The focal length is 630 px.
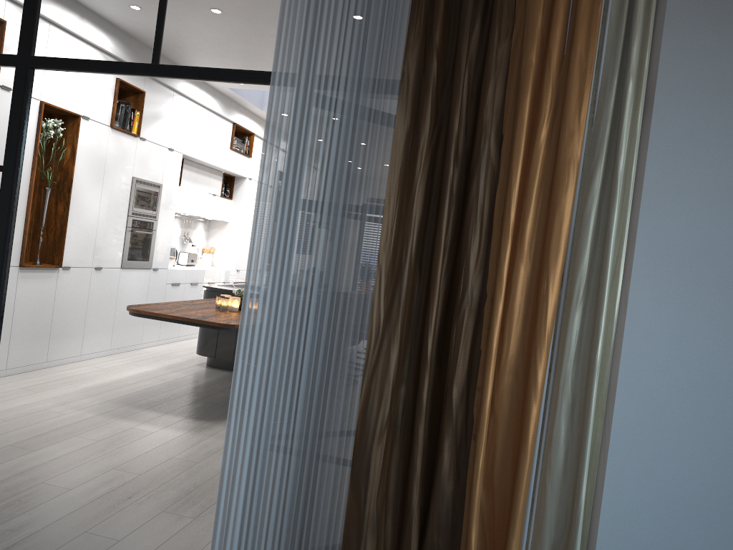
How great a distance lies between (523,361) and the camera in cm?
215

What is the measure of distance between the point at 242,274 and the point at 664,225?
8472 millimetres

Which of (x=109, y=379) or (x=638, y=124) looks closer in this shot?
(x=638, y=124)

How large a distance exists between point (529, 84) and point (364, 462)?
1.38m

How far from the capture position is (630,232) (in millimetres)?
2279

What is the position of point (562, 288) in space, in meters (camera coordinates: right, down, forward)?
(0.67, 0.10, 2.17)

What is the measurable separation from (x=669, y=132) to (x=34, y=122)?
5.11 metres

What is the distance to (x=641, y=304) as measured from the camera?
2.16 m

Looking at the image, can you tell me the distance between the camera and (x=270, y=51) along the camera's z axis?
2.71 meters

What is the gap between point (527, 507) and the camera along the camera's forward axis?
2164mm

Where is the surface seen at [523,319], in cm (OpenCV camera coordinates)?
(53, 21, 216)

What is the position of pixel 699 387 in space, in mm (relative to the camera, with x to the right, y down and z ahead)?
(1110, 431, 2114)

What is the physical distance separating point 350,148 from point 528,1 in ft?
2.61

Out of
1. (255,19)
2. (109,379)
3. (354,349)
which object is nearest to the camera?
(354,349)

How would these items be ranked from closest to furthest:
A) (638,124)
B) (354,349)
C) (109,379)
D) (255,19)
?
(638,124) < (354,349) < (255,19) < (109,379)

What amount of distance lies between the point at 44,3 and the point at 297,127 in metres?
1.53

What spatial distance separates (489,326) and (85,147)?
517 centimetres

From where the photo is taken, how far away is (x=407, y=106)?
7.20 ft

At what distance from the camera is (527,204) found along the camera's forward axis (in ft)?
7.06

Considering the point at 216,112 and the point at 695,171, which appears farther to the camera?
the point at 216,112

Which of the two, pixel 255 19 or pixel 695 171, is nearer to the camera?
pixel 695 171

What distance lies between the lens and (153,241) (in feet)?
24.4

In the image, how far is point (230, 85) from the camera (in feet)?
26.4
